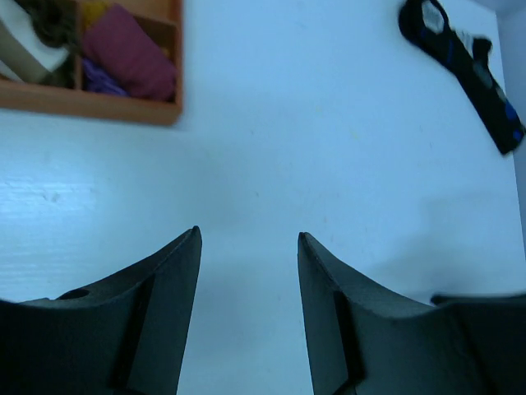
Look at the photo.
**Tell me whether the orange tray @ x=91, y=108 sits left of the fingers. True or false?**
True

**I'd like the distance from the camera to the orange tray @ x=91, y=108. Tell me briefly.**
Looks like 290 millimetres.

